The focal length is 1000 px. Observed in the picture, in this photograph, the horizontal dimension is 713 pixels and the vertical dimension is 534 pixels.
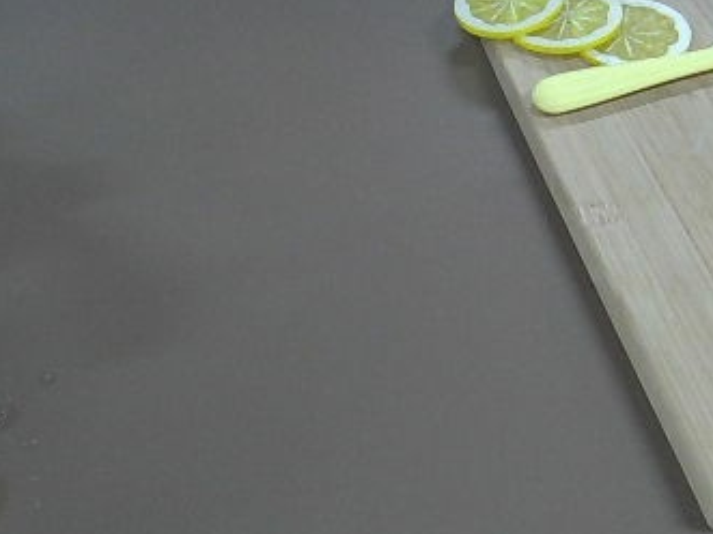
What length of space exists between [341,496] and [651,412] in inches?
4.91

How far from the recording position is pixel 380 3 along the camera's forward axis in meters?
0.574

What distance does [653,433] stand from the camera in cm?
37.9

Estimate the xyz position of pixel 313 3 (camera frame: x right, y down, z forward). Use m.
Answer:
(-0.025, -0.153, 0.581)

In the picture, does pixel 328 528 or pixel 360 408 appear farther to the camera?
pixel 360 408

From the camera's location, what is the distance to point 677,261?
0.410m

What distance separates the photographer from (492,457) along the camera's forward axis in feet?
1.244

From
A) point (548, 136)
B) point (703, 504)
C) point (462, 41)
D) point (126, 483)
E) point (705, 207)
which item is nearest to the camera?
point (703, 504)

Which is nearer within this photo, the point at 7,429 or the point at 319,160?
the point at 7,429

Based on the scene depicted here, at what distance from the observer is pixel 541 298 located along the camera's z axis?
42.6 centimetres

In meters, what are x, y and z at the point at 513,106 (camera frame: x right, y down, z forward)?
(0.078, -0.080, 0.495)

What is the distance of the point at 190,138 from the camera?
515 millimetres

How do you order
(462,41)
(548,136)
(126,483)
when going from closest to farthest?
(126,483) < (548,136) < (462,41)

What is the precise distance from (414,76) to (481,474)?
0.238 metres

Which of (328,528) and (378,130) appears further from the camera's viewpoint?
(378,130)

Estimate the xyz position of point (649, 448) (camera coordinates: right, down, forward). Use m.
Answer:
(0.111, 0.069, 0.375)

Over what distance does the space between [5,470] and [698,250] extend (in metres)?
0.296

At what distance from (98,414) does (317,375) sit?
0.300 ft

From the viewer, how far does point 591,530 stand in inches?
14.01

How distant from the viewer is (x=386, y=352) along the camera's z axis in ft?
1.363

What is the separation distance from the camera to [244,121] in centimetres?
52.0

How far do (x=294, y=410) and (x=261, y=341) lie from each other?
0.039m

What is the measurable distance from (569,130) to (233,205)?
0.163 metres
